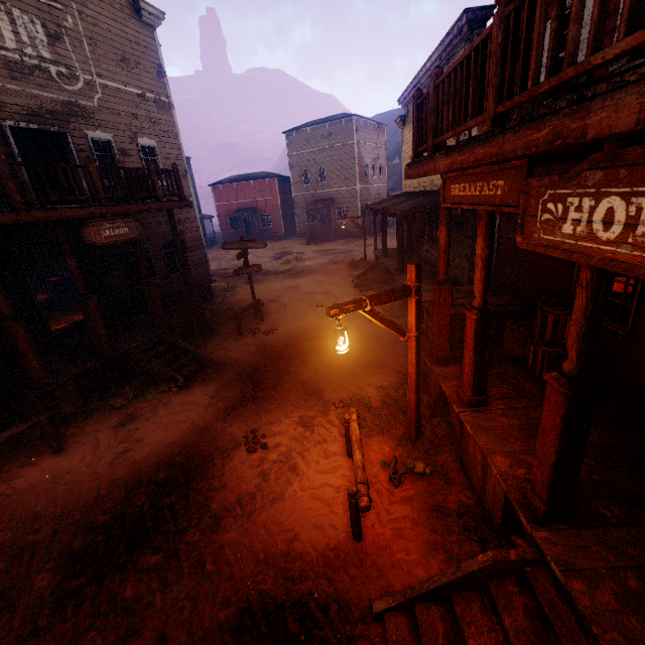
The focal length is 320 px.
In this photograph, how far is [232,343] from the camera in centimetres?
1145

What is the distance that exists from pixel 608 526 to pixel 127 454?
304 inches

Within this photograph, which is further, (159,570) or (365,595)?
(159,570)

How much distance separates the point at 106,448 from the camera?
684cm

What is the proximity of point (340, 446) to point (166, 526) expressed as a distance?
3091 millimetres

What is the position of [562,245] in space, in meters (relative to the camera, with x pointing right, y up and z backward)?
(1.59, 0.51, -2.13)

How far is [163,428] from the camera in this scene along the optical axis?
287 inches

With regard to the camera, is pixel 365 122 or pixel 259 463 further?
pixel 365 122

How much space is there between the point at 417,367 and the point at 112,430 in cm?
694

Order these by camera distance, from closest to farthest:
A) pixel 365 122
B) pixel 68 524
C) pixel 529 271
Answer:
pixel 68 524, pixel 529 271, pixel 365 122

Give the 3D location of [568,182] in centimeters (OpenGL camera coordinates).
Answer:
(155, 88, -203)

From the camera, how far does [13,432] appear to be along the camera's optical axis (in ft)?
20.6

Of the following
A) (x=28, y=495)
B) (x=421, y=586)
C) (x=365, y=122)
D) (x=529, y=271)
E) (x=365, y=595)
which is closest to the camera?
(x=421, y=586)

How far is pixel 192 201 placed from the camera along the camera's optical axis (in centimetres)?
1544

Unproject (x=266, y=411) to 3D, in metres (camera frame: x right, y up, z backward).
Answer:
(-1.30, -2.07, -7.48)

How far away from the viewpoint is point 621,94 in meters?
1.62

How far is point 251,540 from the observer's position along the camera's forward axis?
4645mm

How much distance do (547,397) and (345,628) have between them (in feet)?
10.9

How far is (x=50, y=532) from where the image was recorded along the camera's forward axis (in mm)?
5109

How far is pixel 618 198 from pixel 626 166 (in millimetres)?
149

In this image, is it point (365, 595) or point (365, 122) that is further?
point (365, 122)

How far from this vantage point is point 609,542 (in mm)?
3207

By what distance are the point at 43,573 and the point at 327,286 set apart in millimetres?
14491
